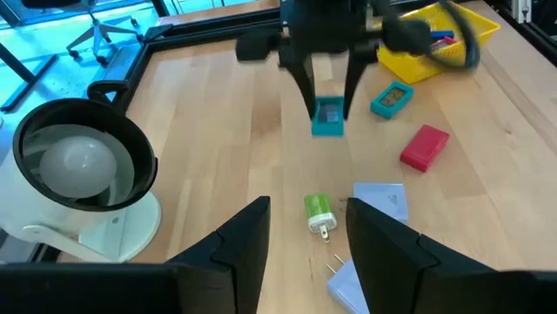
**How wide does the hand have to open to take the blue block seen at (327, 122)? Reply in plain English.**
33mm wide.

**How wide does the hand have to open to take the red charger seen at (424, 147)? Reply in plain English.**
35mm wide.

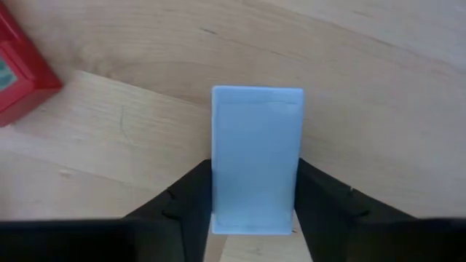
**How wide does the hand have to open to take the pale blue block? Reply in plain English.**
33mm wide.

